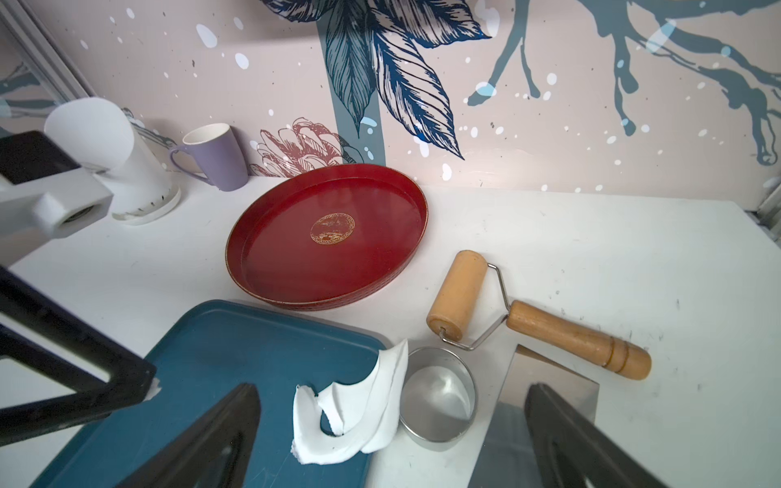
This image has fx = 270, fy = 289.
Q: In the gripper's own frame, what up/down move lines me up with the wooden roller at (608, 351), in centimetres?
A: 10.0 cm down
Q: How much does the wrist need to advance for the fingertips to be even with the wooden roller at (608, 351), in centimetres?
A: 11.3 cm
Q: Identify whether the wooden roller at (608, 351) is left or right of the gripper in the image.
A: right
